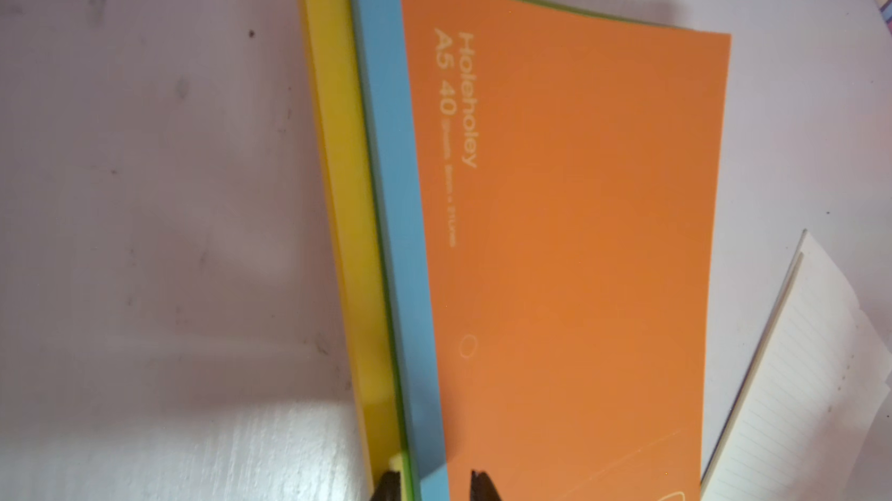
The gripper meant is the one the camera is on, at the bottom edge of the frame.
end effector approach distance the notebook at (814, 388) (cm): 16
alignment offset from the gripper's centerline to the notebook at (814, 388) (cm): 31 right and 11 down
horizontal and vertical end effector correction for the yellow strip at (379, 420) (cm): 1 left and 2 up
